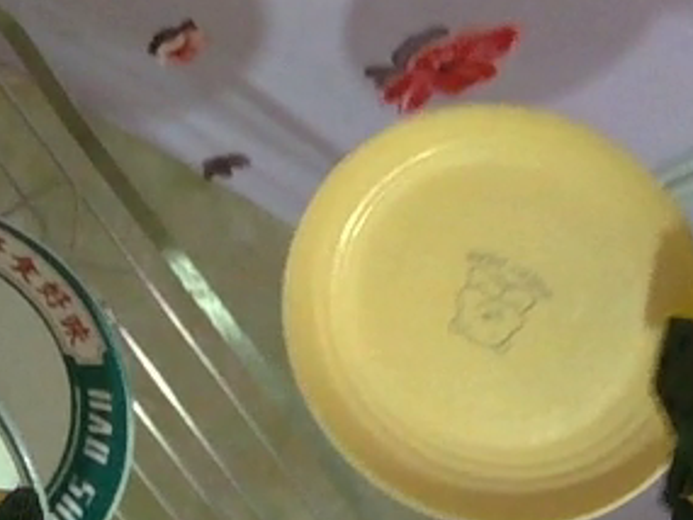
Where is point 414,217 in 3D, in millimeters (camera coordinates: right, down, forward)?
(33, -21, 458)

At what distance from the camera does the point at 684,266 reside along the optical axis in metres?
0.42

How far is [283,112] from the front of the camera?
73.3 centimetres

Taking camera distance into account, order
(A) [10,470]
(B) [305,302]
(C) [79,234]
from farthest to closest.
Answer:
(C) [79,234]
(B) [305,302]
(A) [10,470]

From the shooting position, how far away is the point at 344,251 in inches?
18.35

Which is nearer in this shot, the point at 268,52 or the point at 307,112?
the point at 268,52

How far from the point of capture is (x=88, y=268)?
631 mm

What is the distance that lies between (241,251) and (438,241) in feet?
1.16

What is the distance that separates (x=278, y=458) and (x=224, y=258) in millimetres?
161

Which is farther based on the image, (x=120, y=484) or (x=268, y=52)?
(x=268, y=52)

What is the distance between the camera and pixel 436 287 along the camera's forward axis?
46.6 cm

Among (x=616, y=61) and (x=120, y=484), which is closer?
(x=120, y=484)

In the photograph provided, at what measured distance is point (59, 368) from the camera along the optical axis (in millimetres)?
381

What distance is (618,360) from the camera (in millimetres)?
446

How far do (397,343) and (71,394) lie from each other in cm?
16.4

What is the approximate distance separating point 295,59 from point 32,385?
369 mm

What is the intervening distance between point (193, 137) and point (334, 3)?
170 mm

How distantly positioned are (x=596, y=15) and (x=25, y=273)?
1.589 feet

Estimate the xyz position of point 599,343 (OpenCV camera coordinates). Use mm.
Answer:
(117, 38, 448)

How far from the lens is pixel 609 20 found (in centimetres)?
69.9

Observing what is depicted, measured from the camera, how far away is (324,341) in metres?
0.47

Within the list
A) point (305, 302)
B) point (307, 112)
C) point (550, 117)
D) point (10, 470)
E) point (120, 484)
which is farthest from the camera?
point (307, 112)

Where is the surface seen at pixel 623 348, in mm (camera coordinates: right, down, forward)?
(128, 40, 444)
